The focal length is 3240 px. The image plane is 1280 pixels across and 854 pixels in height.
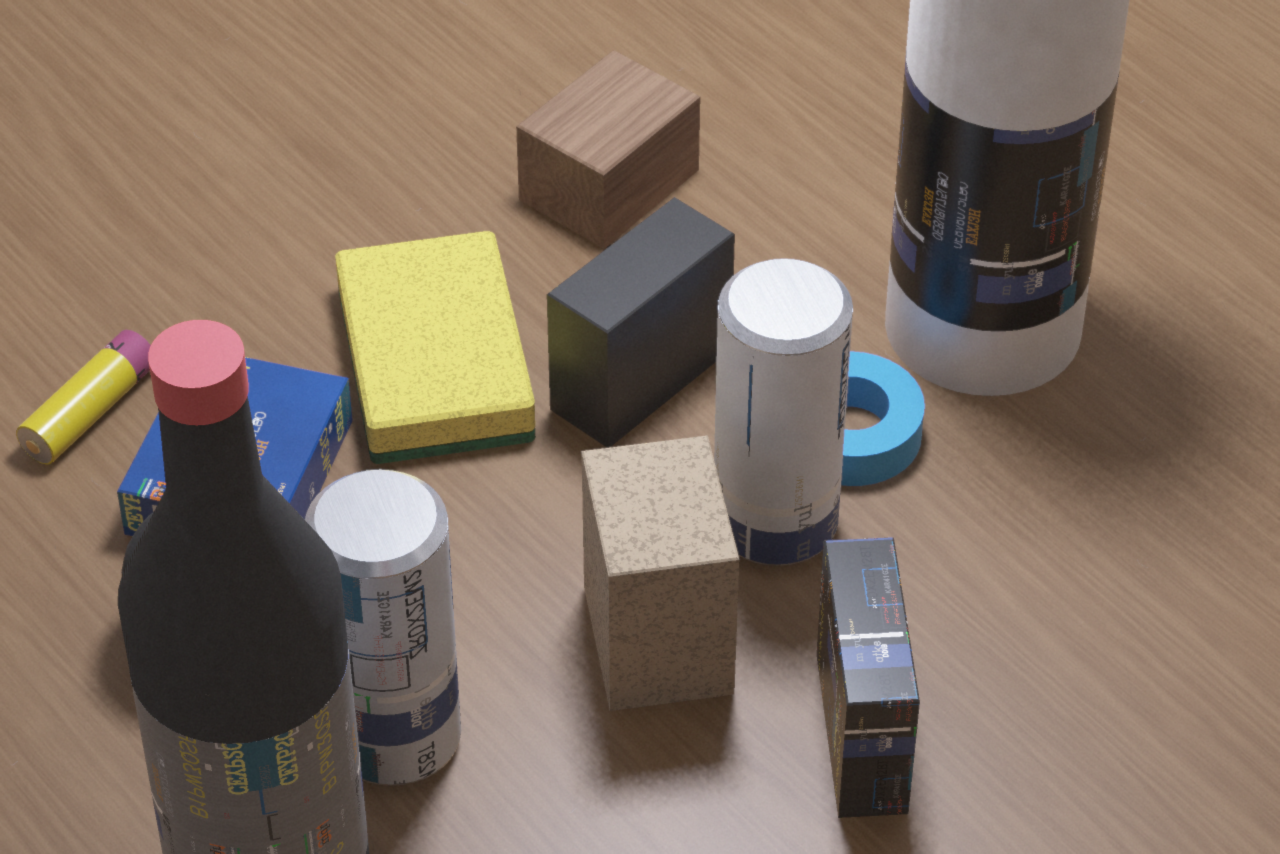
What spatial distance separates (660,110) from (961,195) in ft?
0.627

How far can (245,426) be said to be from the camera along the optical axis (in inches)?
40.73

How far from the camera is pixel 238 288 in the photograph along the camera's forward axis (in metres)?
1.467

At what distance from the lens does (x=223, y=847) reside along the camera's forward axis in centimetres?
114.7

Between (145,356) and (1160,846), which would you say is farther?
(145,356)

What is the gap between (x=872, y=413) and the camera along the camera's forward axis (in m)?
1.415

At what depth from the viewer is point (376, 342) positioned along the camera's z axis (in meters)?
1.409

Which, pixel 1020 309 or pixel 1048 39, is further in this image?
pixel 1020 309

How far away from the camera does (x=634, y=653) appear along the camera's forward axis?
127.7cm

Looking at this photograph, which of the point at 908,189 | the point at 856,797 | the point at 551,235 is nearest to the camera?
the point at 856,797

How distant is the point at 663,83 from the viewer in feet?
4.894

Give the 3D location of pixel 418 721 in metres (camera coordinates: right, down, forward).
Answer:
(-0.085, 0.113, 1.247)

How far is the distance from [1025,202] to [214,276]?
37.8 centimetres

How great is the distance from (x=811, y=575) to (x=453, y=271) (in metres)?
0.221

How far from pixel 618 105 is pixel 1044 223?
0.230 meters

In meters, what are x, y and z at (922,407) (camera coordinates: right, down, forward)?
(0.121, -0.008, 1.391)

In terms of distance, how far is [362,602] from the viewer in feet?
3.905
